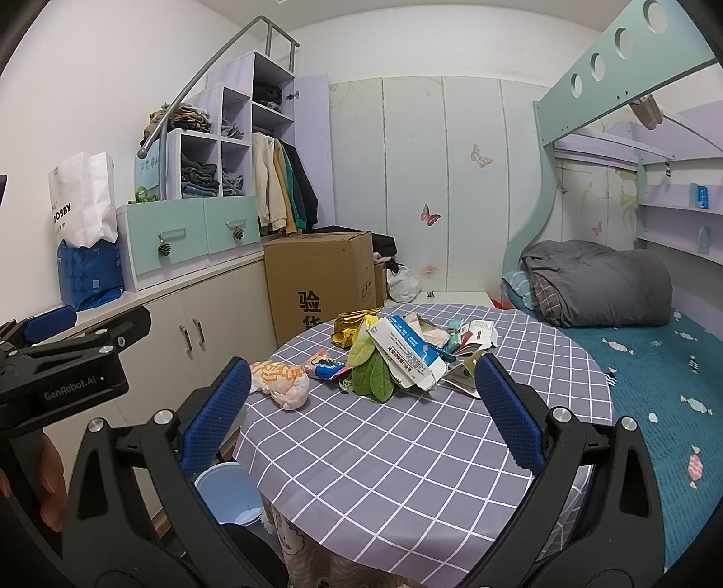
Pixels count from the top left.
In this photo, of the blue-and-white carton at pixel (407, 350) and the grey quilt at pixel (596, 283), the more distant one is the grey quilt.
The distance between the lens and the surface at (264, 285) is 127.1 centimetres.
The surface at (574, 235) and the surface at (463, 326) differ in depth, and the closer of them is the surface at (463, 326).
The surface at (579, 149) appears at a camera distance of 124.7 centimetres.
The scene depth at the surface at (523, 231) is 152.9 centimetres.
